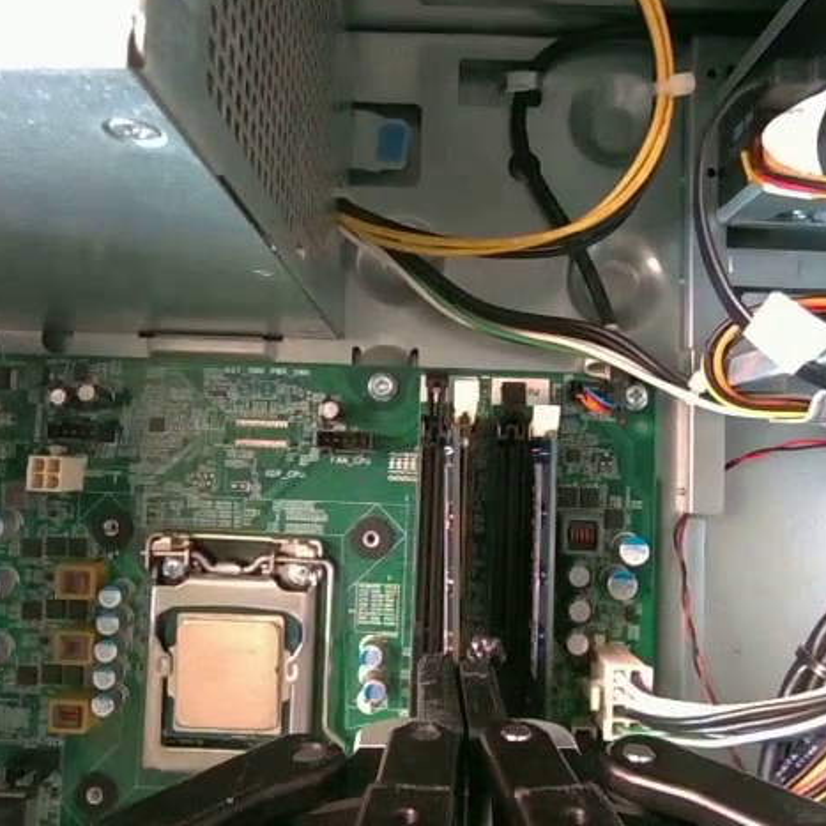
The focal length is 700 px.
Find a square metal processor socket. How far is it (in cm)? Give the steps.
Pixel: (230, 657)
Edges: (224, 732), (230, 613)
Span in the image = √((230 - 224)² + (732 - 613)²) = 119 px
True span ≈ 3.2 cm
Depth = focal length · true span / span in the image = 700 · 3.2 / 119 = 18.8 cm
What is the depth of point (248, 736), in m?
0.191
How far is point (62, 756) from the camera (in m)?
0.196
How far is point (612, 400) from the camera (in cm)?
19.4
